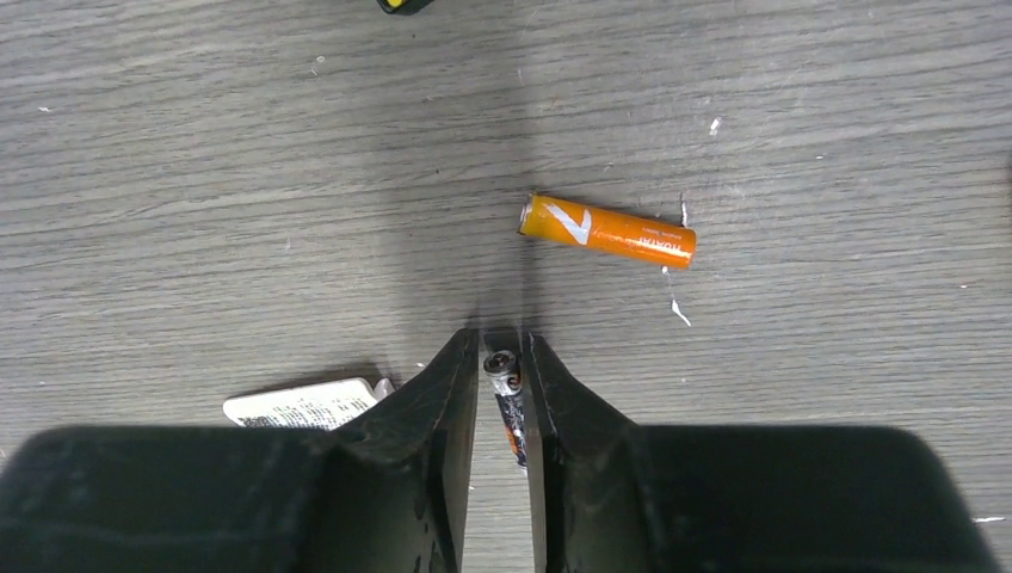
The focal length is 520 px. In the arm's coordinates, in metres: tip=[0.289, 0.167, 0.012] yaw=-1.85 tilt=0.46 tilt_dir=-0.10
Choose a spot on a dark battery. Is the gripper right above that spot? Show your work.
Dark battery: pixel (511, 412)
Going straight down, the gripper lands at: (498, 345)
Gap right in the image ≈ 0.005 m
Gap up in the image ≈ -0.020 m
Image right, in the arm's axes = (cos(yaw), sin(yaw)) = (cos(-1.85), sin(-1.85)) = (-0.276, -0.961)
Image up, in the arm's axes = (-sin(yaw), cos(yaw)) = (0.961, -0.276)
Move = gap right * image right + gap up * image up = 0.005 * (-0.276, -0.961) + (-0.020) * (0.961, -0.276) = (-0.021, 0.001) m
Goal = tip + move = (0.289, 0.167) + (-0.021, 0.001) = (0.268, 0.168) m
Length of the move = sqrt((-0.021)^2 + 0.001^2) = 0.021 m
Lined up (within 0.02 m)? 0.021 >= 0.02, so no
